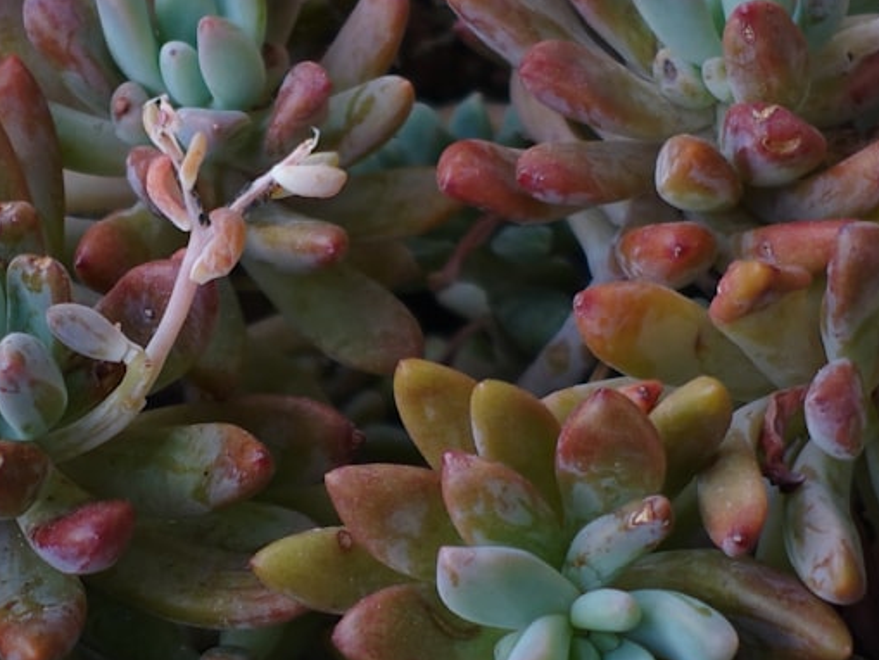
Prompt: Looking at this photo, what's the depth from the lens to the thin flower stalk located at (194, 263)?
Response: ~33.0cm

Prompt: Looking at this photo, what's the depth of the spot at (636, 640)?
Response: ~33.6cm

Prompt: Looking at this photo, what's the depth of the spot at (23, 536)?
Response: ~34.7cm

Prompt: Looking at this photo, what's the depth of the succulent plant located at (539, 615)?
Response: ~33.6cm

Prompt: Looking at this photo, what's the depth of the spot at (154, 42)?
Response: ~38.6cm

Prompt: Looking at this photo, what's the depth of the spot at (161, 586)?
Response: ~35.0cm

